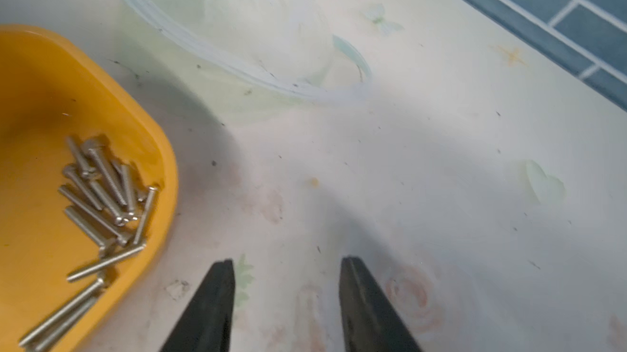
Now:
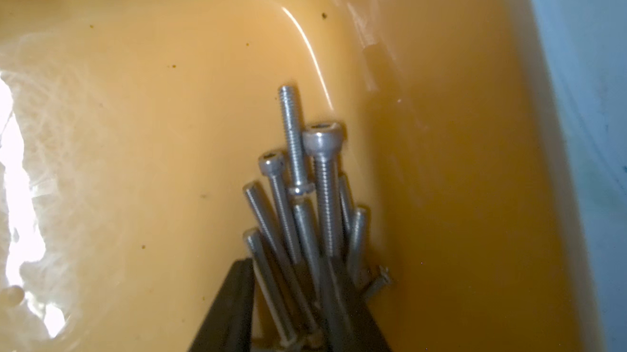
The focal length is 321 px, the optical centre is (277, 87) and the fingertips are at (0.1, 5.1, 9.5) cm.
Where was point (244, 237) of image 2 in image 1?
[64, 212]
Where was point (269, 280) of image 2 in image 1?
[83, 220]
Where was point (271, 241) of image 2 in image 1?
[80, 205]
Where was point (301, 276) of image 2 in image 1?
[104, 213]
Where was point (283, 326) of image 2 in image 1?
[99, 238]
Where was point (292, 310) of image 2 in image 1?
[102, 230]
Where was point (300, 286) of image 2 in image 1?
[104, 219]
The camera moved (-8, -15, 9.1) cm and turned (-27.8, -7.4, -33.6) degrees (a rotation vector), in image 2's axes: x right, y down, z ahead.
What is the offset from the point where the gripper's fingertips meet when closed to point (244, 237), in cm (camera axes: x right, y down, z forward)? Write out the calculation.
In image 1: (64, 212)
Lens distortion: small
Without the rotation = (64, 212) rotated by (27.8, 7.4, 33.6) degrees = (127, -63)
Shift in y = -63 - 237 = -300 px
Pixels from centre = -63 - 87 = -150 px
Depth = (focal length × move down - pixels from centre × move ahead) / shift = (321 × (-15) - (-150) × 9.1) / (-300) = (-4815 - (-1365)) / (-300) = -3450 / (-300) = 11.5 cm
Right of the camera ≈ -1.2 cm
Down from the camera ≈ 5.0 cm
Offset = (right, down, depth) - fingertips = (-1.2, 5.0, 11.5) - (0.1, 5.1, 9.5) = (-1.3, -0.1, 2.0) cm
Between the fingers? no
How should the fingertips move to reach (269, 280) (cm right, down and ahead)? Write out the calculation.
In image 1: (83, 220)
Lens distortion: small
Without the rotation = (83, 220) rotated by (27.8, 7.4, 33.6) degrees = (140, -46)
Shift in y = -46 - 280 = -326 px
Pixels from centre = -46 - 87 = -133 px
Depth = (focal length × move down - pixels from centre × move ahead) / shift = (321 × (-15) - (-133) × 9.1) / (-326) = (-4815 - (-1210.3)) / (-326) = -3604.7 / (-326) = 11.1 cm
Right of the camera ≈ -0.3 cm
Down from the camera ≈ 6.2 cm
Offset = (right, down, depth) - fingertips = (-0.3, 6.2, 11.1) - (0.1, 5.1, 9.5) = (-0.4, 1.1, 1.6) cm
Between the fingers? maybe
